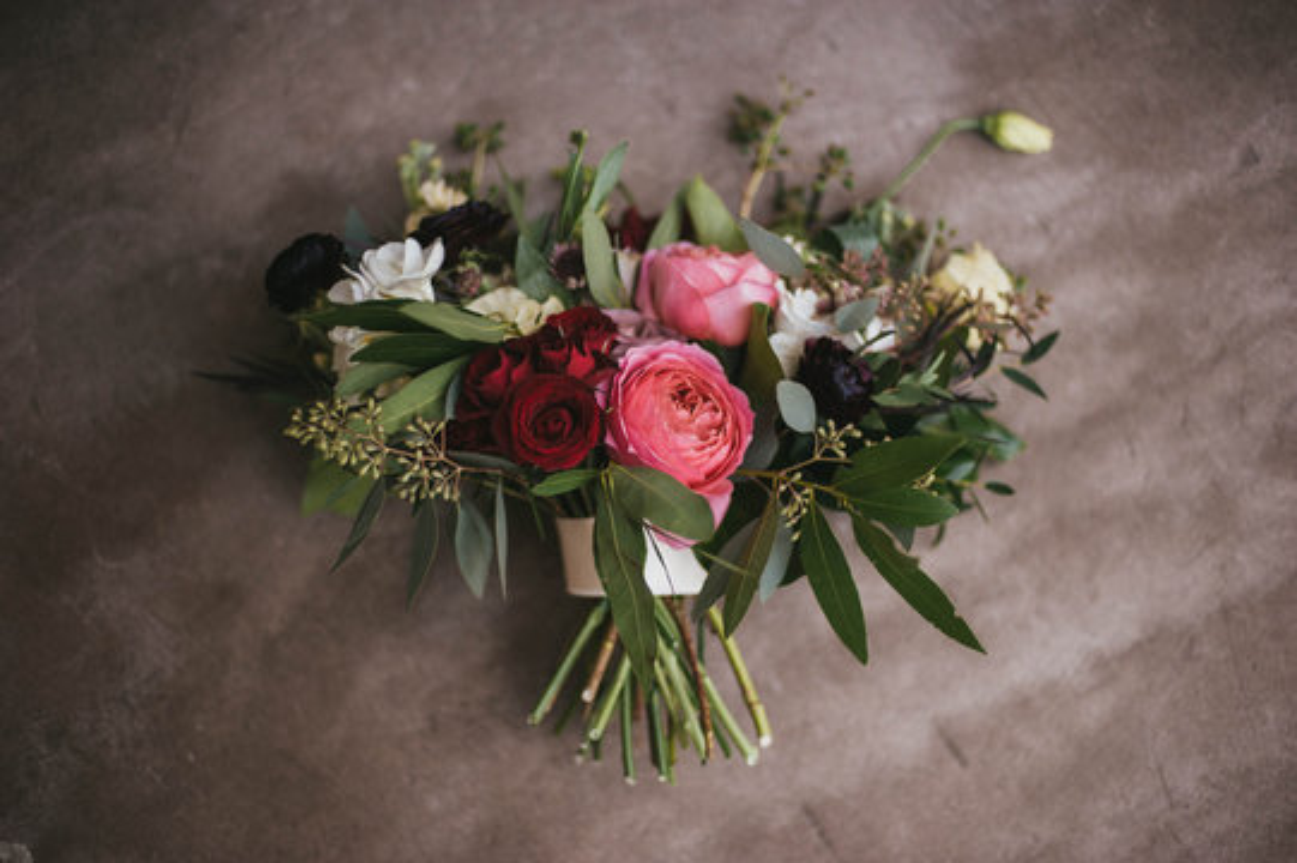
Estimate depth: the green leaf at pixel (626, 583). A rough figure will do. 48 cm.
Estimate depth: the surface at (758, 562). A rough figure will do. 49 cm.
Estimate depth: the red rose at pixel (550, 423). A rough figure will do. 46 cm.
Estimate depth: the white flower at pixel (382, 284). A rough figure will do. 50 cm.
